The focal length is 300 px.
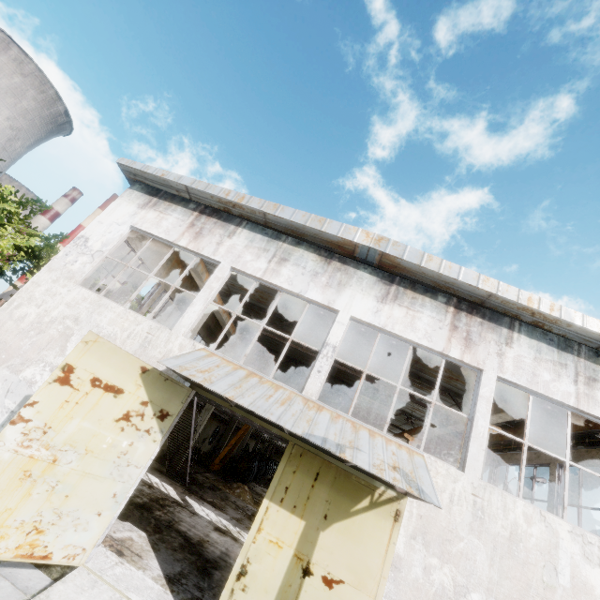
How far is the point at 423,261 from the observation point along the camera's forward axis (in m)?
8.90

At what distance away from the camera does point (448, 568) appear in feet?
19.8

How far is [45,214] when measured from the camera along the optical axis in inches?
3125

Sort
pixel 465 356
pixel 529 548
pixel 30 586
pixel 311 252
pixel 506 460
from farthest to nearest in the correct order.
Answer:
pixel 506 460, pixel 311 252, pixel 465 356, pixel 529 548, pixel 30 586

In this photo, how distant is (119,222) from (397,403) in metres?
19.0

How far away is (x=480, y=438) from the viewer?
7.18 meters

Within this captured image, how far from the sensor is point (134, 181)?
11.7 m

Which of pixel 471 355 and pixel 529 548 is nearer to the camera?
pixel 529 548

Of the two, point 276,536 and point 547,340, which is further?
point 547,340

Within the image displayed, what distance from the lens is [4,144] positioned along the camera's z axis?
196 feet

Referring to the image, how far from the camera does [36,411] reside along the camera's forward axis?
5.45 metres

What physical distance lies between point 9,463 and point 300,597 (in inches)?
231

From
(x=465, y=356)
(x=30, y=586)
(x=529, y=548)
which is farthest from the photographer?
(x=465, y=356)

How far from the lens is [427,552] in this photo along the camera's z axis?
6.16 meters

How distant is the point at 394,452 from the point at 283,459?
2.50 meters

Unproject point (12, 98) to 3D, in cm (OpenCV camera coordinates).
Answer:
(-5564, -3894, 5809)

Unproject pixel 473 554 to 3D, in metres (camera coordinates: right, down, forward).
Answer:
(3.56, 5.22, 6.15)

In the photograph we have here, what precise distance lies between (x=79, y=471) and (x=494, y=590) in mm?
8519

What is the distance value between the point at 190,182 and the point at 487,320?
1056 cm

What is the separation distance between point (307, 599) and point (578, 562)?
5527 mm

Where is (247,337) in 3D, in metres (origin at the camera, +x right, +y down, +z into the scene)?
(-4.14, 2.97, 23.44)

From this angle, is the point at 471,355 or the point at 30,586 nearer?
the point at 30,586

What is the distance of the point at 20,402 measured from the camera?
7.60m
